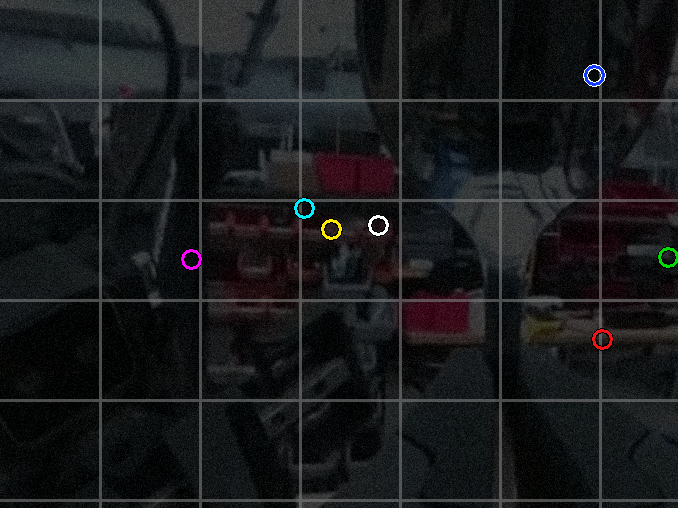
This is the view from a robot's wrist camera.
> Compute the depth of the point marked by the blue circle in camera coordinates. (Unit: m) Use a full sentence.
Looking through the camera, the point marked by the blue circle is about 0.09 m away.
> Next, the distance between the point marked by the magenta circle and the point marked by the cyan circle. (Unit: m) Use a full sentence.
The real-world distance between the point marked by the magenta circle and the point marked by the cyan circle is approximately 1.64 m.
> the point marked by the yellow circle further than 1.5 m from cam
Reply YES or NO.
YES
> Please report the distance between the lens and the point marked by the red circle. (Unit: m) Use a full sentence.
The camera depth at the point marked by the red circle is 2.29 m.
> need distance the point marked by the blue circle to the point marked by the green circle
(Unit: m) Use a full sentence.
From the point marked by the blue circle to the point marked by the green circle it is 4.80 m.
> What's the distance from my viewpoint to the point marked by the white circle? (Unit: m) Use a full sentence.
The camera sees the point marked by the white circle at a depth of 2.23 m.
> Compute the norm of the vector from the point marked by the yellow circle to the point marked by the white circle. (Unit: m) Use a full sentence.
The distance from the point marked by the yellow circle to the point marked by the white circle is 0.16 m.
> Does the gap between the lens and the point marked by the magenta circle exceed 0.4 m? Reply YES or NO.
YES
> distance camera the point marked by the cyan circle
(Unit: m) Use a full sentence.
Measured from the camera, the point marked by the cyan circle is 2.18 m away.
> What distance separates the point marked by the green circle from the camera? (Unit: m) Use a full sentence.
Along the camera's viewing axis, the point marked by the green circle is 4.37 m out.
